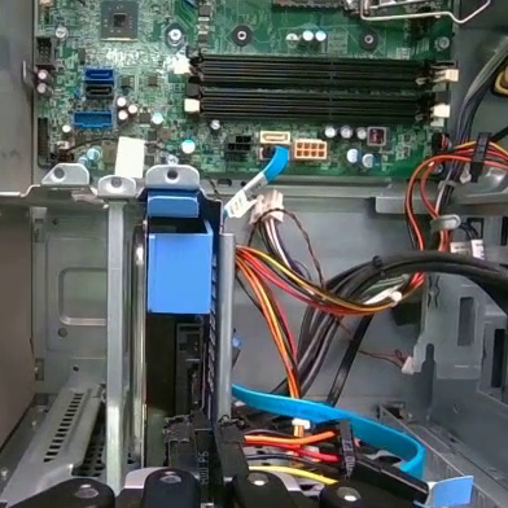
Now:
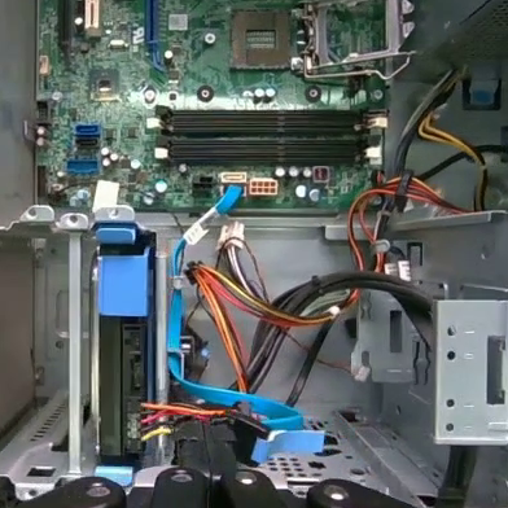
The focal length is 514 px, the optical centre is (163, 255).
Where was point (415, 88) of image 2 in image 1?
[483, 37]
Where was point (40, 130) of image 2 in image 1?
[42, 74]
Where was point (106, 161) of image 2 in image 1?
[123, 114]
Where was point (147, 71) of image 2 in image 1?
[171, 6]
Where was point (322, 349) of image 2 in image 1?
[364, 337]
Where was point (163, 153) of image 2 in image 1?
[195, 106]
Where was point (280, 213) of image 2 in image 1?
[322, 181]
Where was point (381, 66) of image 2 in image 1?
[452, 8]
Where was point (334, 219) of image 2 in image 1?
[384, 189]
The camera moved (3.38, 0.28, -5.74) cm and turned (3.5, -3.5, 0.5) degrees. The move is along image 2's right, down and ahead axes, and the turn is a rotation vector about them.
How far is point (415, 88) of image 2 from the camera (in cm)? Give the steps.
Same point in image 1: (483, 37)
Lens distortion: small
Corrected for the turn = (483, 37) rotated by (-3.5, 3.5, -0.5) degrees = (518, 62)
Disparity in x = 518 - 415 = 103 px
Pixels from centre = 518 - 163 = 355 px
Depth = (focal length * move right - pixels from centre * move ahead) / disparity = (514 * 3.38 - 355 * (-5.74)) / 103 = (1737.32 - (-2037.7)) / 103 = 3775.02 / 103 = 36.7 cm
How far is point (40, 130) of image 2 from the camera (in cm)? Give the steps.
Same point in image 1: (42, 74)
Lens distortion: small
Corrected for the turn = (42, 74) rotated by (-3.5, 3.5, -0.5) degrees = (75, 111)
Disparity in x = 75 - 40 = 35 px
Pixels from centre = 75 - 163 = -88 px
Depth = (focal length * move right - pixels from centre * move ahead) / disparity = (514 * 3.38 - (-88) * (-5.74)) / 35 = (1737.32 - 505.12) / 35 = 1232.2 / 35 = 35.2 cm
